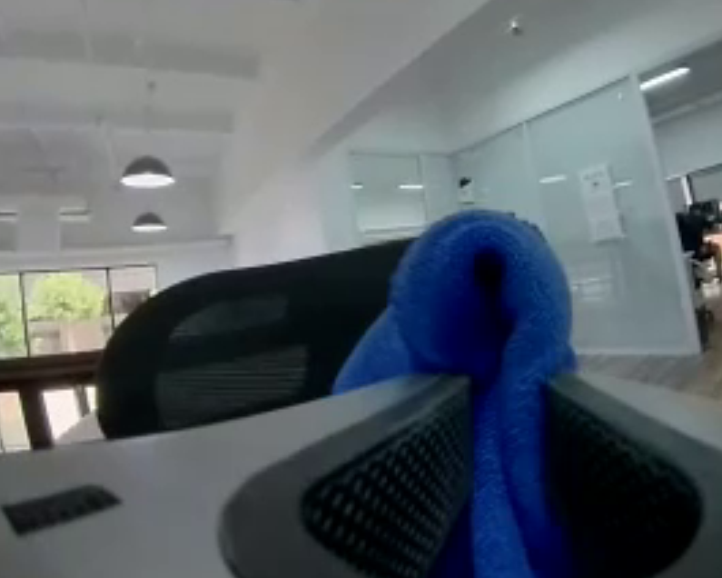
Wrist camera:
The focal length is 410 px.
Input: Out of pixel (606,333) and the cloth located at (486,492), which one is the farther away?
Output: The more distant is pixel (606,333).
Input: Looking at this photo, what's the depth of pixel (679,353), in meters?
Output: Pixel (679,353) sits about 2.634 meters away.
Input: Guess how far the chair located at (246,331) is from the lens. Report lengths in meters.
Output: The chair located at (246,331) sits about 0.317 meters away.
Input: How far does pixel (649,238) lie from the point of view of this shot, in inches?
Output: About 104.2 inches.
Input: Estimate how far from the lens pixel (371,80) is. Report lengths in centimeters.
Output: Its depth is about 227.1 centimeters.
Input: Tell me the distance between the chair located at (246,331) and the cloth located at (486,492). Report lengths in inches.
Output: It's about 9.4 inches.
